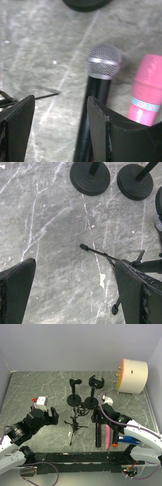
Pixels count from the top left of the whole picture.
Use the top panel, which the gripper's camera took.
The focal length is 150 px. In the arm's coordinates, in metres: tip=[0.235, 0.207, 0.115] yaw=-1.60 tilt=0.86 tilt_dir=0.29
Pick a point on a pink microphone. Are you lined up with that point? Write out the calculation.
Pink microphone: at (153, 84)
Where the gripper would land if lowered straight down: (85, 87)
Gap right in the image ~ 0.096 m
Gap up in the image ~ 0.012 m
Image right, in the arm's axes = (cos(yaw), sin(yaw)) = (cos(-1.60), sin(-1.60)) = (-0.029, -1.000)
Image up, in the arm's axes = (-sin(yaw), cos(yaw)) = (1.000, -0.029)
Move = gap right * image right + gap up * image up = 0.096 * (-0.029, -1.000) + 0.012 * (1.000, -0.029) = (0.009, -0.096) m
New position = tip + move = (0.235, 0.207) + (0.009, -0.096) = (0.244, 0.111) m
Distance to move = sqrt(0.009**2 + (-0.096)**2) = 0.096 m
Lined up (within 0.02 m)? 0.096 >= 0.02, so no
